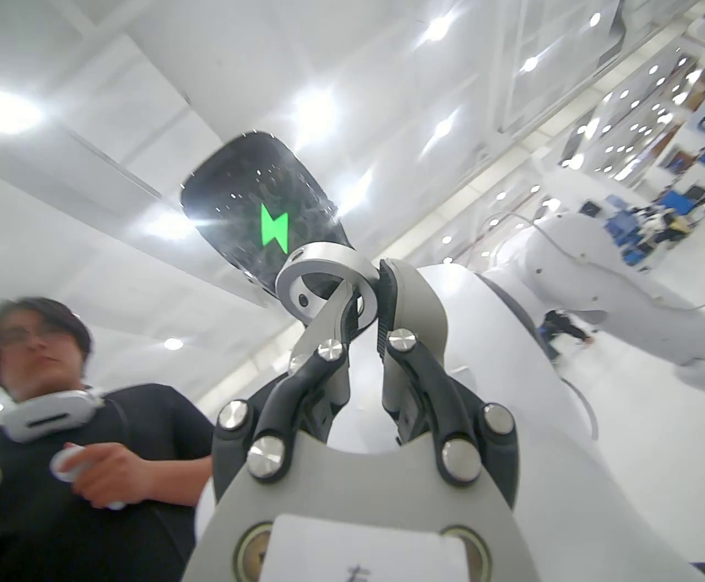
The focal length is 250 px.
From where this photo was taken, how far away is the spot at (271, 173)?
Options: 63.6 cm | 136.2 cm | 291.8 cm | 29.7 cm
29.7 cm
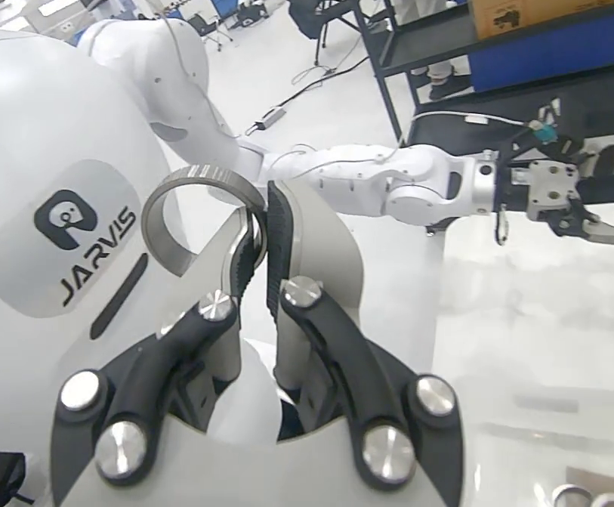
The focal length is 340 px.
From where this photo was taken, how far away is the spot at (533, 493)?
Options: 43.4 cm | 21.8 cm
43.4 cm
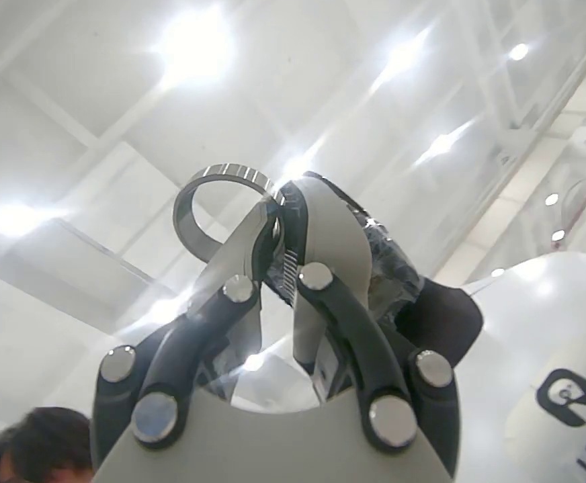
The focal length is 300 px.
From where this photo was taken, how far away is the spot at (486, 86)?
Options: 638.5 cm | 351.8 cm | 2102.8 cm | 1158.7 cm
351.8 cm
